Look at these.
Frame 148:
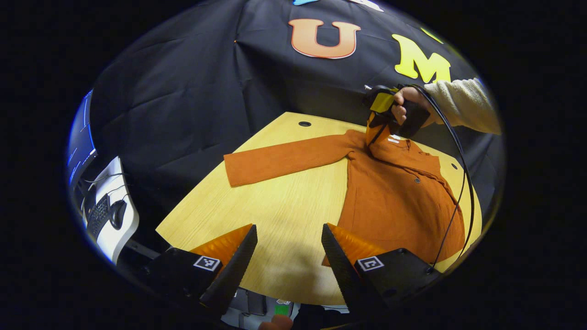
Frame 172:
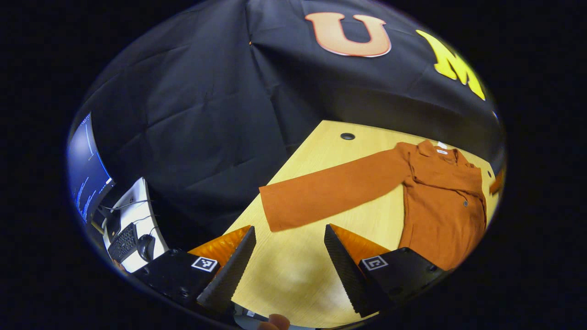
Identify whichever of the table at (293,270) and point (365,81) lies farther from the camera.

point (365,81)

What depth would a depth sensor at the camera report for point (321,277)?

160 millimeters

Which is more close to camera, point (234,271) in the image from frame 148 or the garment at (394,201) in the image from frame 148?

point (234,271) in the image from frame 148

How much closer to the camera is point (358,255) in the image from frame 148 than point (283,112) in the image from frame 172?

524 millimeters

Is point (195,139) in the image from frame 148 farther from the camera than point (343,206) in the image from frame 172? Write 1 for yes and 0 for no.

1

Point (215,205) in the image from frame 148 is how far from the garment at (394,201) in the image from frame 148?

386 millimeters

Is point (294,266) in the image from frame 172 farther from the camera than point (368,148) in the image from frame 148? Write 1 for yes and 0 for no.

0

